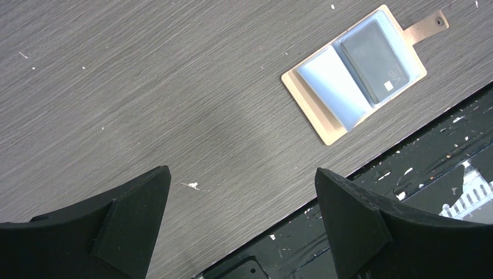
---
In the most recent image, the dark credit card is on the right.
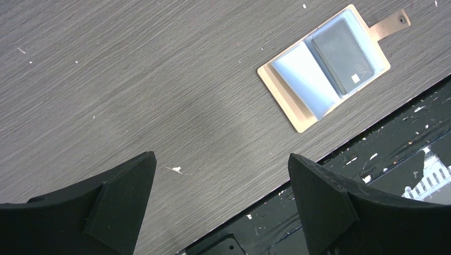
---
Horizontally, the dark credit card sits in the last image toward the right.
